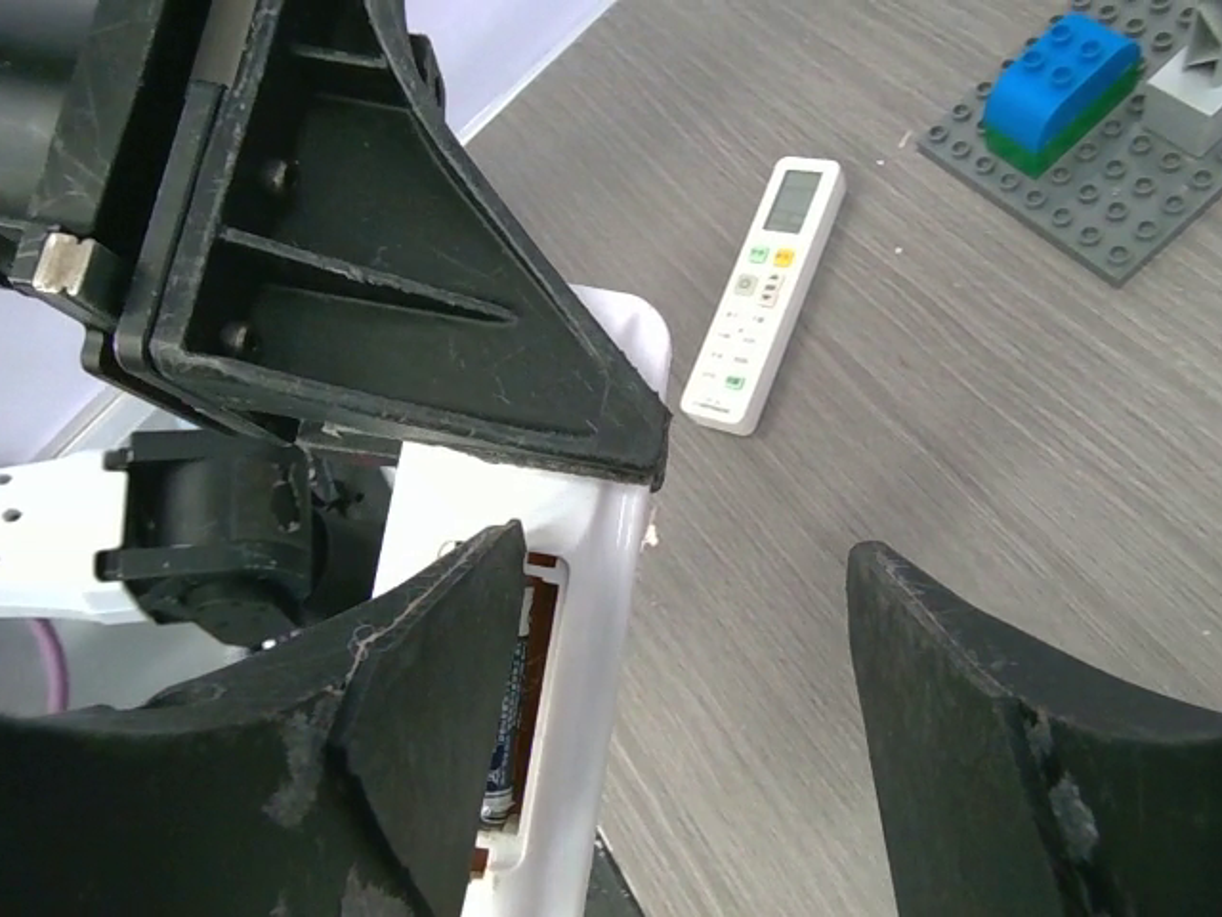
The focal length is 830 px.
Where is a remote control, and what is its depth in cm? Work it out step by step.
Location: (757, 314)
Endpoints: (730, 279), (800, 306)
Size in pixels = sqrt((800 - 730)**2 + (306 - 279)**2) = 75 px
Physical size ~ 3.8 cm
Depth = focal length * physical size / size in pixels = 830 * 3.8 / 75 = 42.1 cm
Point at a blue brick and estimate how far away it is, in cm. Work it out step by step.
Location: (1083, 56)
Endpoints: (1028, 48), (1084, 109)
Size in pixels = sqrt((1084 - 1028)**2 + (109 - 48)**2) = 83 px
Physical size ~ 3.7 cm
Depth = focal length * physical size / size in pixels = 830 * 3.7 / 83 = 37.0 cm
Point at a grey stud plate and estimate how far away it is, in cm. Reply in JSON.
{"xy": [1129, 190], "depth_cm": 36.9}
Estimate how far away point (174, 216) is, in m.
0.128
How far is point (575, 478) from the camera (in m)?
0.156
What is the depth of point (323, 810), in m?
0.073
